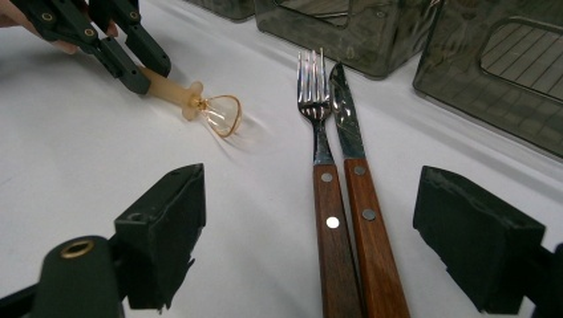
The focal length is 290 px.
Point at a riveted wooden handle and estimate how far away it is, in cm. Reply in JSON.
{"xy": [339, 281], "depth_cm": 11.6}
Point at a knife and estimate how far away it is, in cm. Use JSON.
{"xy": [384, 294], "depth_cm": 11.1}
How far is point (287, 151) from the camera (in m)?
0.178
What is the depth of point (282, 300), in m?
0.121
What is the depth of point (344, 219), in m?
0.135
